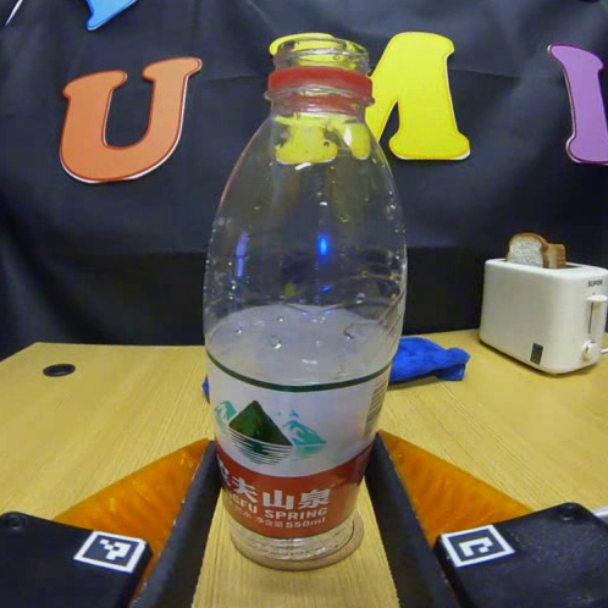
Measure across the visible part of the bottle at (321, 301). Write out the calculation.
True span ~ 5.1 cm
Opposite edges: (204, 301), (404, 301)
Span in the image = 404 - 204 = 200 px
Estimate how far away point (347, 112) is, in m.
0.090
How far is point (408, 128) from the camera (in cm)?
58.5
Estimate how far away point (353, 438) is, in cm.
10.1
